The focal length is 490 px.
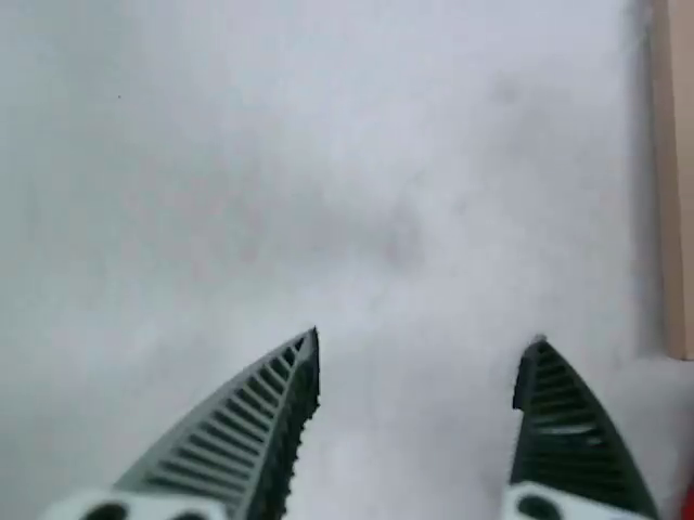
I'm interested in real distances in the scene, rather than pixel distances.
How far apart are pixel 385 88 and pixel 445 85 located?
18 millimetres

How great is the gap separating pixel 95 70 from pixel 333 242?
0.287 feet

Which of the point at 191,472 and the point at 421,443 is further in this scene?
the point at 421,443

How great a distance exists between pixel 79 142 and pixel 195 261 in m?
0.05

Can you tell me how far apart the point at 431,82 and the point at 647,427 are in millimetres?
130

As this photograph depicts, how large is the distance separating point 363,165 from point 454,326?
2.29 inches

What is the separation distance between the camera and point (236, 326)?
15.4cm

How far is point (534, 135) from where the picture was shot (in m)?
0.15

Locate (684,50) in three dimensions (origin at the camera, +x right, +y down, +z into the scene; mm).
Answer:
(102, -63, 147)

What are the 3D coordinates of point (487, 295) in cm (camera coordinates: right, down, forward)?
(4.4, 1.1, 15.4)

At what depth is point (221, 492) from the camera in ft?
0.26

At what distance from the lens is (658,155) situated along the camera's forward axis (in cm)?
15.0

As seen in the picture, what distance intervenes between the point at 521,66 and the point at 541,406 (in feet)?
0.33

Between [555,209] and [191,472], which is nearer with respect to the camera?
[191,472]

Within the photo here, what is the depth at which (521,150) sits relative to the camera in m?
0.15

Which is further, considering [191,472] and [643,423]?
[643,423]

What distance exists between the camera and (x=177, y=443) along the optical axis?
8.8cm

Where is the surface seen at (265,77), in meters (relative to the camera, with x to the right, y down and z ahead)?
(-0.024, -0.055, 0.147)

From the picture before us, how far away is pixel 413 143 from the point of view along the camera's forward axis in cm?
14.9

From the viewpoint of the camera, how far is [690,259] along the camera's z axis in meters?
0.15

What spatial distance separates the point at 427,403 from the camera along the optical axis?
15.7cm
